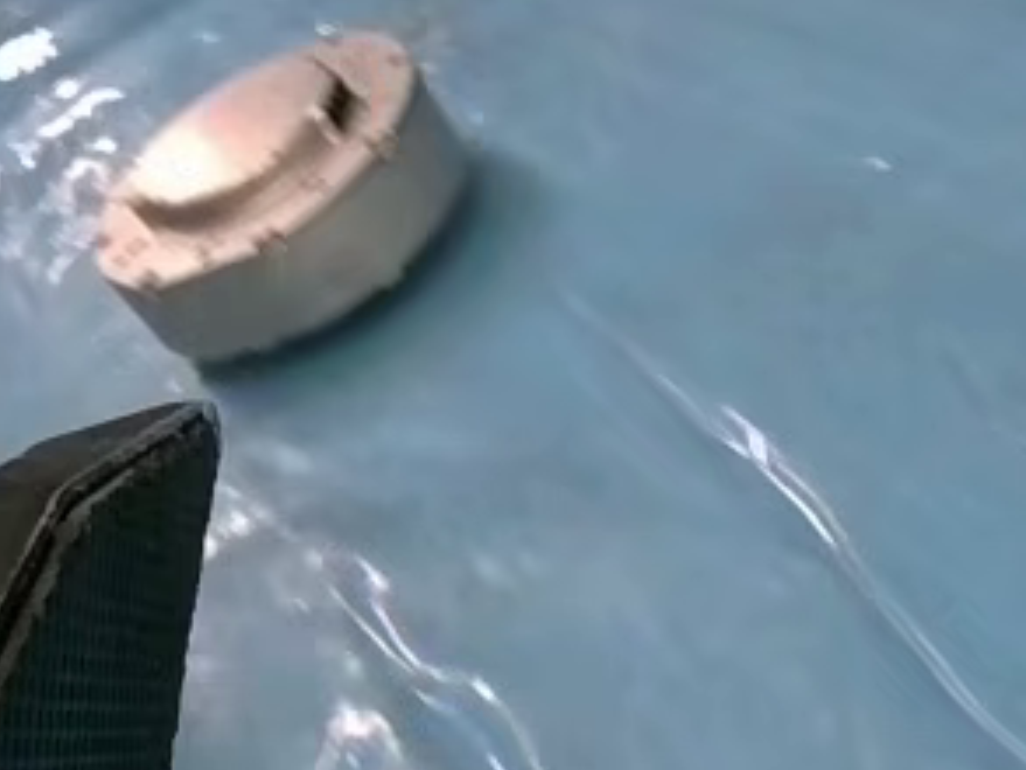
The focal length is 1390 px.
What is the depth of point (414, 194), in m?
0.323
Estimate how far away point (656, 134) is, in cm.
33.0
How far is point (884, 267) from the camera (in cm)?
25.6
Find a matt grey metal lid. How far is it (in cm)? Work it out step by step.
Pixel: (285, 197)
Endpoints: (126, 299), (436, 102)
Size in the image = √((436 - 126)² + (299 - 102)²) = 367 px
Actual size ≈ 8.7 cm
Depth = focal length · actual size / size in the image = 1390 · 8.7 / 367 = 33.0 cm
